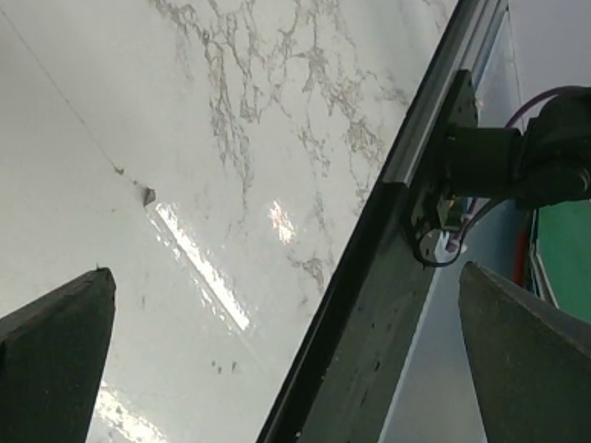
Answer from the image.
How much deeper does the spot at 478,228 sit in the image than the spot at 92,252? Use cm. 45.0 centimetres
From the camera's viewpoint, is the spot at 330,49 closer in than the spot at 170,261? no
camera distance: the spot at 306,185 less than the spot at 503,138? yes
Judging from the image, how far is the spot at 330,49 from the spot at 240,240? Use cm. 13.8 centimetres
